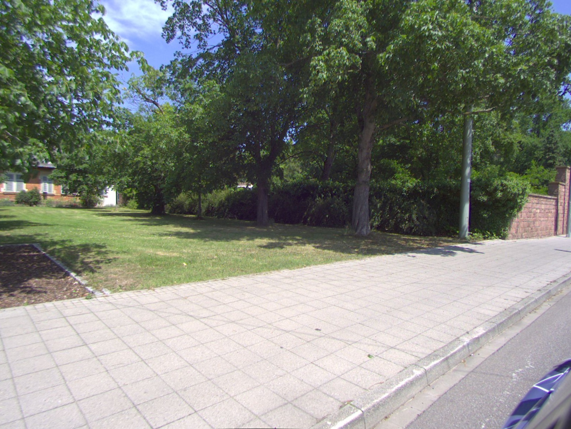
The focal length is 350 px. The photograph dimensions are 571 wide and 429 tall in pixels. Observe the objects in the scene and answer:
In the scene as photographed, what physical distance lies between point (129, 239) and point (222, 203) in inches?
619

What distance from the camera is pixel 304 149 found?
84.0 ft

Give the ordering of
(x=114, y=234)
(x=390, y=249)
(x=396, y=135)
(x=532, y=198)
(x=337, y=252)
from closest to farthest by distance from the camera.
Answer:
1. (x=337, y=252)
2. (x=390, y=249)
3. (x=114, y=234)
4. (x=532, y=198)
5. (x=396, y=135)

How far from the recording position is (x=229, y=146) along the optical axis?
16011 millimetres

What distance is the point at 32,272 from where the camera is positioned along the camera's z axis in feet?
19.8

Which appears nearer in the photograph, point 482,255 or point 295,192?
point 482,255

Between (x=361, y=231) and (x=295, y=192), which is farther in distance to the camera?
(x=295, y=192)

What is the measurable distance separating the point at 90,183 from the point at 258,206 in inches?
1054

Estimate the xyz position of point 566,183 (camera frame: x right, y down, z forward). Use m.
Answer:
(16.09, -1.74, 21.58)

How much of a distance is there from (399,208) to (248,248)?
31.6 ft

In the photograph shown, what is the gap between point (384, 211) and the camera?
17664 millimetres

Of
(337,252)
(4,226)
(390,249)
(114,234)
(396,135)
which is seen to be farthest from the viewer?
(396,135)

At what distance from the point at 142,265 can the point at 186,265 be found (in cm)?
83

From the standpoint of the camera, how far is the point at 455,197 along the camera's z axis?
1599 cm

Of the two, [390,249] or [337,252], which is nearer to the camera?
[337,252]

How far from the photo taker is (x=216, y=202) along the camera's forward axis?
2600 centimetres

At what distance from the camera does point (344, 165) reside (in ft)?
126

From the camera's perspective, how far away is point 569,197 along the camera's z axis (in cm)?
2208

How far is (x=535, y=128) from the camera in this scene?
61381 millimetres

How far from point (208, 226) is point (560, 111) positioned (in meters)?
65.8

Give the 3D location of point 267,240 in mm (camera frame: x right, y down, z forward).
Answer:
(-584, 802, 11487)

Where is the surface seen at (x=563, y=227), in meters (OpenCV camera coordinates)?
(15.77, 0.72, 21.42)

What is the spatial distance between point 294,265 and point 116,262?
355cm
